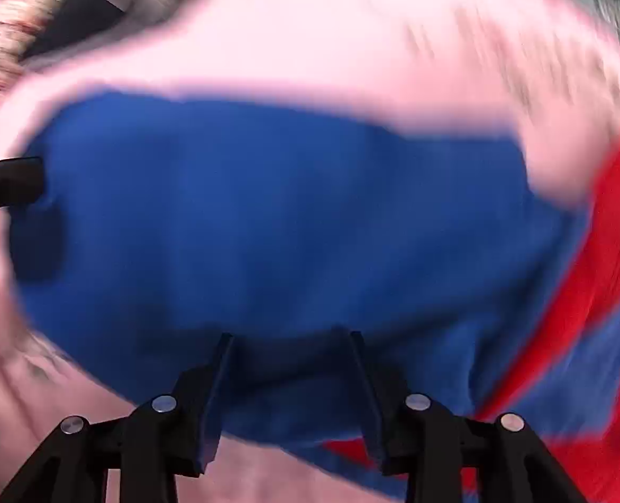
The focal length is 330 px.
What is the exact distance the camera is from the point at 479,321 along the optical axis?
12.1cm

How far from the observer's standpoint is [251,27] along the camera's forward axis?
268 millimetres

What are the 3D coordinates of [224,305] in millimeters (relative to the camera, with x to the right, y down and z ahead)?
(-34, 22, 128)

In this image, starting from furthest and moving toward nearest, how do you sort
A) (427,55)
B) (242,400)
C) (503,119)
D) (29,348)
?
(427,55)
(503,119)
(29,348)
(242,400)

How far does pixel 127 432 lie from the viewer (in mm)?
58

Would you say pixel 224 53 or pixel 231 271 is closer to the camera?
pixel 231 271

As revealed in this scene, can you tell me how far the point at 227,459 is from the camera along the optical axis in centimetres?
12.0

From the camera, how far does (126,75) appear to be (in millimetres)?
258

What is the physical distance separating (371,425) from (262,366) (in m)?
0.06

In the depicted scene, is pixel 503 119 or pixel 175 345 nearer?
pixel 175 345

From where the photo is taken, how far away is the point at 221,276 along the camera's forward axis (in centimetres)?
13.0

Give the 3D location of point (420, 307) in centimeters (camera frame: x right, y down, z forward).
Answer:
(4.4, 2.2, 12.4)

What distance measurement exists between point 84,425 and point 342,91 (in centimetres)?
24.1

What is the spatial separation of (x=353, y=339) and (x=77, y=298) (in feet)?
0.41

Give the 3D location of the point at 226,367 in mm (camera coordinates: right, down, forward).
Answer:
(-26, 36, 96)

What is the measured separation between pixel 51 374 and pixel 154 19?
371 millimetres

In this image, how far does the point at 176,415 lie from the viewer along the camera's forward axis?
6.8 cm

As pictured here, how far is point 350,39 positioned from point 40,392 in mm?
356

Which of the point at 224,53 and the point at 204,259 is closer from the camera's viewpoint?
the point at 204,259

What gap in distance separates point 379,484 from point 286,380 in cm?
6.3

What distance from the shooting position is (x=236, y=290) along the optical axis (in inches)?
5.08

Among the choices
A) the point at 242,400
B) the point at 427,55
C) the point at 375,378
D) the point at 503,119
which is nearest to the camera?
the point at 375,378

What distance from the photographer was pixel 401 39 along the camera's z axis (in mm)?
246
